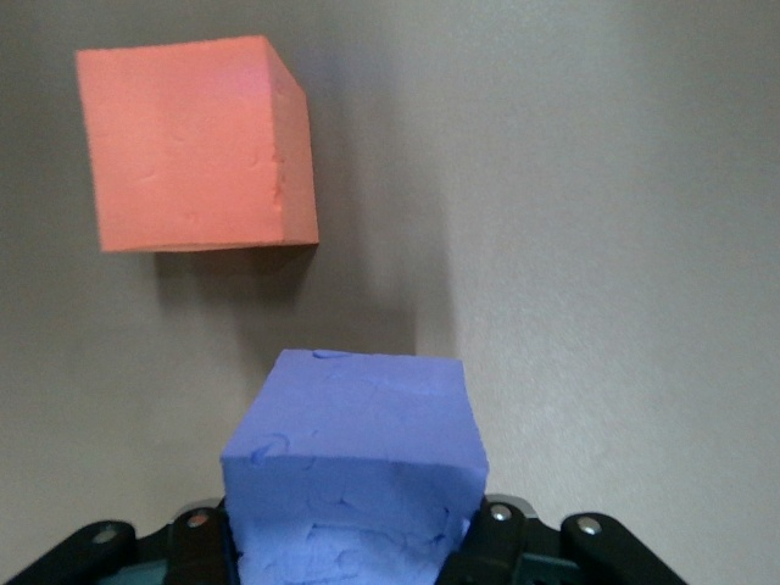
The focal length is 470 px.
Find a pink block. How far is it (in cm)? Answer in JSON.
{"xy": [199, 139], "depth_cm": 14.4}
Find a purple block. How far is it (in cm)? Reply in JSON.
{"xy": [356, 462], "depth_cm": 10.3}
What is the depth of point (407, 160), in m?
0.20
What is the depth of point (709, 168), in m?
0.19
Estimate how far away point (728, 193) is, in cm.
19.4
